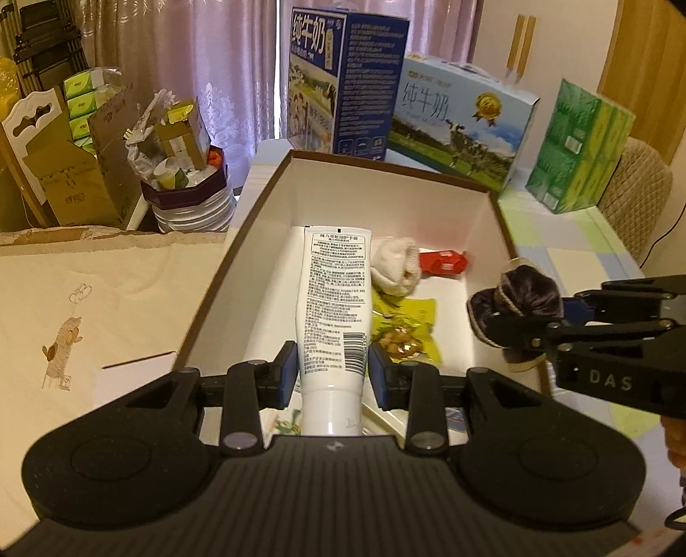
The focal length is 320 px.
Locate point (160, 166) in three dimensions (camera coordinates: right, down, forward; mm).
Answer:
(-536, -325, 830)

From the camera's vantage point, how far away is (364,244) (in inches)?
7.14

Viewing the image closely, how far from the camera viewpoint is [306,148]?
0.513 m

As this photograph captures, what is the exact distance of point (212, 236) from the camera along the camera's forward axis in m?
0.782

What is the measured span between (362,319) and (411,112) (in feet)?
1.638

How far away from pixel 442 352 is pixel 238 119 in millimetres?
1414

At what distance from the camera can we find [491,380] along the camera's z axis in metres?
0.083

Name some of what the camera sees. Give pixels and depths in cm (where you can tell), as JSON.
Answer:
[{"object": "sock", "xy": [515, 300]}, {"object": "open cardboard box", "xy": [386, 206], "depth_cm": 37.3}, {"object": "tall blue milk carton", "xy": [347, 82], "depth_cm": 34.3}, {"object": "white tube", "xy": [335, 300], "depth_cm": 16.1}, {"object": "full bin", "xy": [189, 189], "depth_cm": 84.4}, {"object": "yellow snack pack", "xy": [405, 330], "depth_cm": 30.5}]

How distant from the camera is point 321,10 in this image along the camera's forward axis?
0.319 meters

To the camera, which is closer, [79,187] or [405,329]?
[405,329]

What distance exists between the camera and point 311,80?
0.412 m

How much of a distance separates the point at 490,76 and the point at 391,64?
232 millimetres

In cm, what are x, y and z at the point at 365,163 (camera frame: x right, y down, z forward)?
(3.2, -12.1, 34.0)

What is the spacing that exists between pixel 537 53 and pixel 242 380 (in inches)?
42.49

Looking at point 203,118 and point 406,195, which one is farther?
point 203,118

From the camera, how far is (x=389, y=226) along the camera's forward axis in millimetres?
392

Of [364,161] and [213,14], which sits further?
[213,14]

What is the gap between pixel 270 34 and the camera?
3.444 ft
